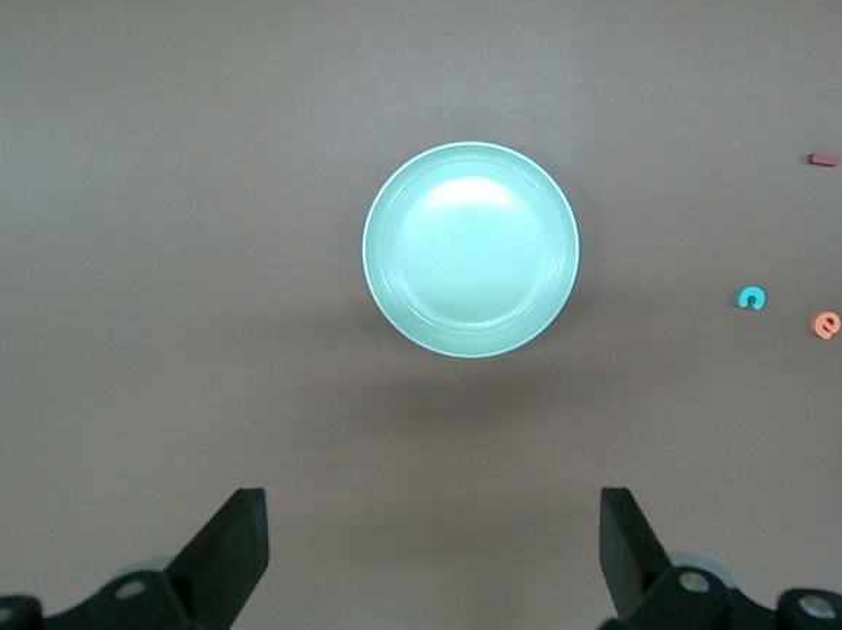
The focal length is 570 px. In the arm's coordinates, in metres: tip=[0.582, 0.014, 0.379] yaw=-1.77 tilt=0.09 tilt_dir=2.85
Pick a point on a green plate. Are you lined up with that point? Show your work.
Green plate: pixel (469, 250)
Where the gripper would land: (463, 280)
Error right in the image ~ 0.008 m
Error up in the image ~ 0.028 m
Image right, in the arm's axes = (cos(yaw), sin(yaw)) = (cos(-1.77), sin(-1.77)) = (-0.198, -0.980)
Image up, in the arm's axes = (-sin(yaw), cos(yaw)) = (0.980, -0.198)
Move = error right * image right + error up * image up = 0.008 * (-0.198, -0.980) + 0.028 * (0.980, -0.198) = (0.026, -0.013) m
New position = tip + move = (0.582, 0.014) + (0.026, -0.013) = (0.608, 0.001) m
Length of the move = sqrt(0.026**2 + (-0.013)**2) = 0.029 m
Lined up (within 0.02 m)? 0.029 >= 0.02, so no
